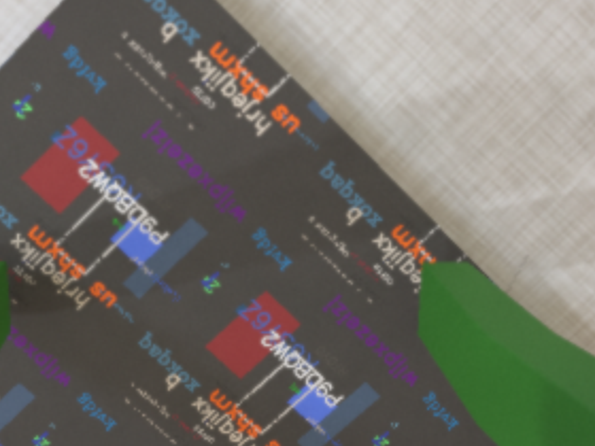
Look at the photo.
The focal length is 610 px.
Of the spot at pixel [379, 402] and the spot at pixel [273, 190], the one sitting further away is the spot at pixel [379, 402].
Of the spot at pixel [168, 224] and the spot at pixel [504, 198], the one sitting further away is the spot at pixel [504, 198].
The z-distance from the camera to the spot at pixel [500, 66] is 142 millimetres.
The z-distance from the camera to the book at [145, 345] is 140 millimetres.
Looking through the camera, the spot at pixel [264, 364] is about 146 millimetres away.
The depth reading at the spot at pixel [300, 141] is 129 millimetres.
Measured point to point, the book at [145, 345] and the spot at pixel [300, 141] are 57 millimetres apart.
